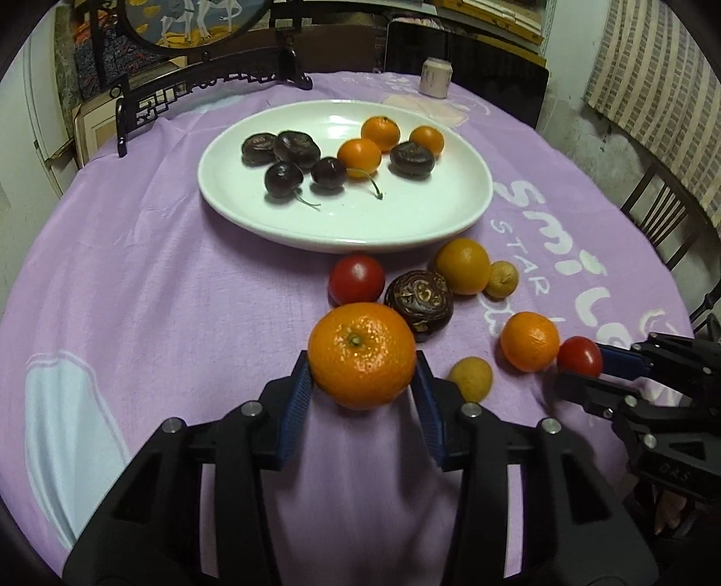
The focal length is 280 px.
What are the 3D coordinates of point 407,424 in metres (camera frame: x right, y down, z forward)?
(0.023, 0.067, 0.121)

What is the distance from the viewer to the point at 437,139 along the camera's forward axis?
24.2 cm

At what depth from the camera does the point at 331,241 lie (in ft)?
0.465

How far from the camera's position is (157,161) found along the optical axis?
0.253 meters

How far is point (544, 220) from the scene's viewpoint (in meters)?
0.239

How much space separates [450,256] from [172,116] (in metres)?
0.547

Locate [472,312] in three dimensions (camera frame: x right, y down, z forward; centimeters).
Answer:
(7.1, 1.7, 16.5)

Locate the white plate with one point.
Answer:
[450, 216]

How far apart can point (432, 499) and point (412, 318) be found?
9.3 centimetres

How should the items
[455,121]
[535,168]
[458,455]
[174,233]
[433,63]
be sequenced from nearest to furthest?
[458,455] → [174,233] → [535,168] → [455,121] → [433,63]

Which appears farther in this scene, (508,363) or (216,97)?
(216,97)

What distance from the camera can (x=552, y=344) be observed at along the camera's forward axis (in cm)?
12.4

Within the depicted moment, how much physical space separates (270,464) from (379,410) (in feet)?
0.238

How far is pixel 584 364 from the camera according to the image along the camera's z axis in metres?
0.108

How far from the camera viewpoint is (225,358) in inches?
5.16

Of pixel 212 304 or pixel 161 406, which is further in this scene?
pixel 212 304

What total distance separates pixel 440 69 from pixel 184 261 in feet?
1.895

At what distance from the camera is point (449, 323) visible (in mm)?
159
